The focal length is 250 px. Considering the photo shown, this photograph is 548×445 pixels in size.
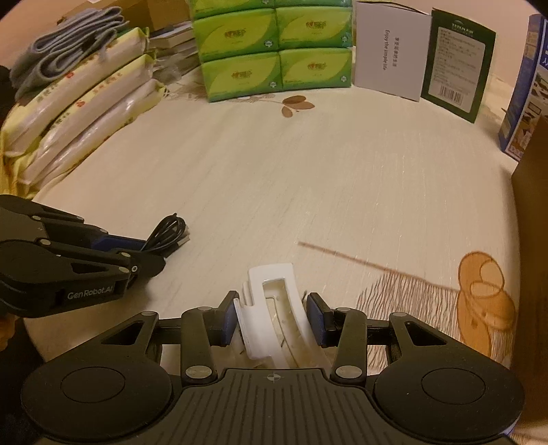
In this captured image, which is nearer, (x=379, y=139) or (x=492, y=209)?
(x=492, y=209)

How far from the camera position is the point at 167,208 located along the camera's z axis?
0.248 m

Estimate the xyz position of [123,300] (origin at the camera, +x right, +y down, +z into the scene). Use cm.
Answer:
(-12.8, 5.4, 18.7)

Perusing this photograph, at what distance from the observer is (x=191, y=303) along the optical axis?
184 mm

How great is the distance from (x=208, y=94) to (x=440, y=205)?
1.317ft

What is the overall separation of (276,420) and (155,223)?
0.234 m

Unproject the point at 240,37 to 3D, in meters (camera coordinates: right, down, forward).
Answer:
(-0.054, -0.322, 0.318)

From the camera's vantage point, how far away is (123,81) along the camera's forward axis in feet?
1.186

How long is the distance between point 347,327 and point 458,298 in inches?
6.01

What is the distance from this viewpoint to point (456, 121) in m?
0.343

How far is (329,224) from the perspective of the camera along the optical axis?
221 millimetres

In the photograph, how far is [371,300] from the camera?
17.5 centimetres

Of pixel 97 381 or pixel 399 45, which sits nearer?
pixel 97 381

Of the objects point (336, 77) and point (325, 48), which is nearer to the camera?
point (325, 48)

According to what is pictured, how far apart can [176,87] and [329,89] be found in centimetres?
34.9

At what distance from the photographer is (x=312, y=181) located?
0.256 metres

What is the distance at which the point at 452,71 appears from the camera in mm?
309

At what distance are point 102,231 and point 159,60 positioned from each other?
54.9 centimetres

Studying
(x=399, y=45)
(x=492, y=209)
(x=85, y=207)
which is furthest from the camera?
(x=399, y=45)

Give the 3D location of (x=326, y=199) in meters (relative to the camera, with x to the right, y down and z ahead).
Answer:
(0.051, -0.036, 0.240)

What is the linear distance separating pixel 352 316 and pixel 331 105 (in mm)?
368

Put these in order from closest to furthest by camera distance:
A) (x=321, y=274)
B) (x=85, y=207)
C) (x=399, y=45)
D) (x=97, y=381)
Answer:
1. (x=97, y=381)
2. (x=321, y=274)
3. (x=85, y=207)
4. (x=399, y=45)

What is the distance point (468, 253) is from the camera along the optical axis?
0.189 m
